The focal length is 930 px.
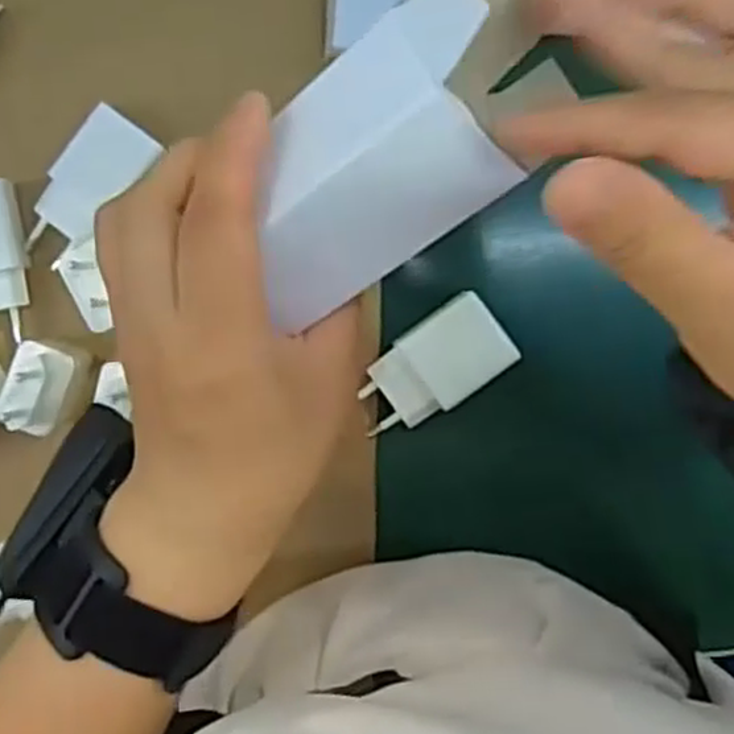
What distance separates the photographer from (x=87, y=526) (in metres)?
0.28

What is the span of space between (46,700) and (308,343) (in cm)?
14.0

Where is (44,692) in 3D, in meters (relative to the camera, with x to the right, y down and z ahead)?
(-0.103, 0.103, 0.291)

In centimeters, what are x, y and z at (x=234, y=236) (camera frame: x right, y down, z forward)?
(-3.5, -3.4, 23.6)

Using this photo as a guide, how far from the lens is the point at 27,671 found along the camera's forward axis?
295 mm

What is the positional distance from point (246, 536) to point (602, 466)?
0.783 ft

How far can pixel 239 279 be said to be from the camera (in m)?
0.24

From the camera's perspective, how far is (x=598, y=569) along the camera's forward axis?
0.47m

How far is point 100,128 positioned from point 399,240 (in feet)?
0.71

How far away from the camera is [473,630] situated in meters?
0.36

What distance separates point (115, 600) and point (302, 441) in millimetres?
74

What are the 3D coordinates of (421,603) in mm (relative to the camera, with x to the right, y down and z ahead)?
(18, 89, 369)

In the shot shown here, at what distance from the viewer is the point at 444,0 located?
224 mm

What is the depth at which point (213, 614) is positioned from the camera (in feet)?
0.93

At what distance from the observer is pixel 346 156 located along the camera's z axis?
9.43 inches

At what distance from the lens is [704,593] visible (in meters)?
0.51

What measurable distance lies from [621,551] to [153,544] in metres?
0.27

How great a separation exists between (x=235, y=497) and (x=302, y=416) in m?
0.03
